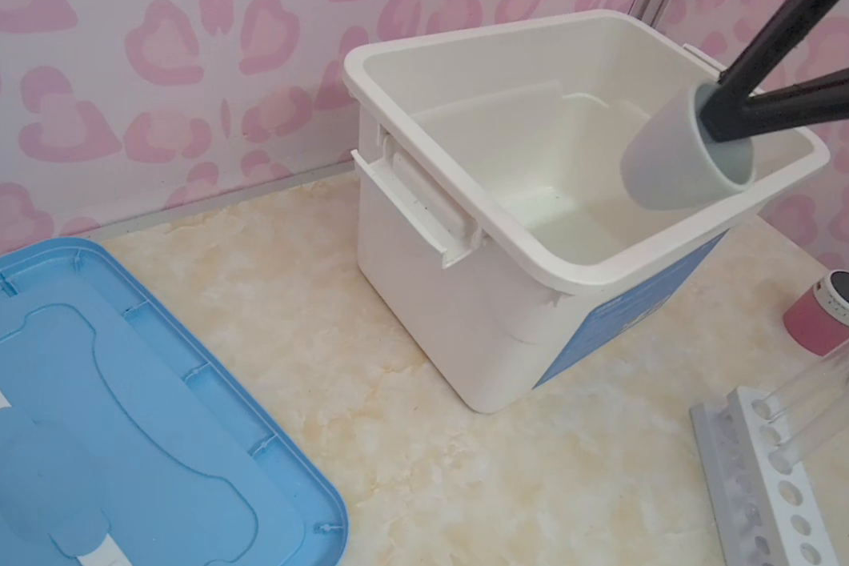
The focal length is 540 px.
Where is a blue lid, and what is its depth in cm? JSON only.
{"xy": [2, 489], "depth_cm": 32.3}
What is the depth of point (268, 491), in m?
0.351
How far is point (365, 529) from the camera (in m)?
0.355
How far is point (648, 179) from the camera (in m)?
0.237
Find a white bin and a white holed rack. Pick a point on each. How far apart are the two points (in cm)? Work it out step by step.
White bin: at (514, 258), depth ≈ 28.3 cm
White holed rack: at (782, 559), depth ≈ 34.6 cm
Offset in the image plane ≈ 25.3 cm
Depth offset = 34.6 − 28.3 = 6.3 cm
Total distance = √(offset in the image plane² + depth offset²) = √(25.3² + 6.3²) = 26.1 cm
